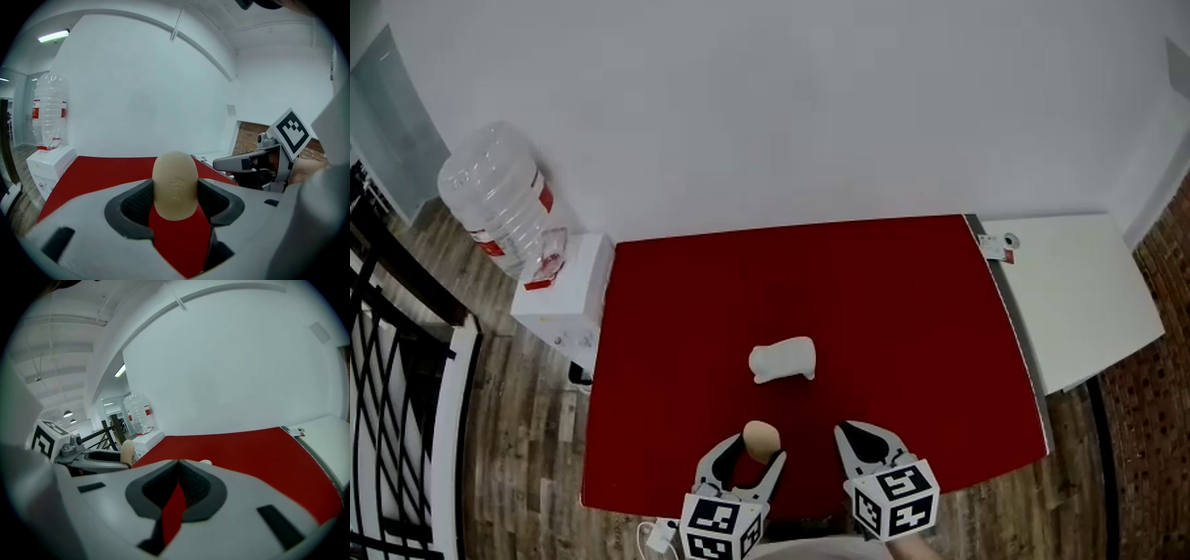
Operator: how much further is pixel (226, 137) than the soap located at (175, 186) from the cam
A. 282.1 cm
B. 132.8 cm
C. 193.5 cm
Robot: B
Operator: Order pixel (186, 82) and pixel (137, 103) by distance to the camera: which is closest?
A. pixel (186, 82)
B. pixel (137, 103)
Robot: B
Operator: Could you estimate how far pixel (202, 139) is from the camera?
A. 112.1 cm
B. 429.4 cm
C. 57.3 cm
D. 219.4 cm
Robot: A
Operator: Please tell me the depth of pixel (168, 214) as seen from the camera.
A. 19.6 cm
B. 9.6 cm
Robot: B
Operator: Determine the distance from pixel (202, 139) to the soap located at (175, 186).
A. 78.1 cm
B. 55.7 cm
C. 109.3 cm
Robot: C
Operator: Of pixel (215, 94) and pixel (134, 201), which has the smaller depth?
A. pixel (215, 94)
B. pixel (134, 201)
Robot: B
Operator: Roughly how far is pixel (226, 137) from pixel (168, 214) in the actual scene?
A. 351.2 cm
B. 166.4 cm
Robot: B
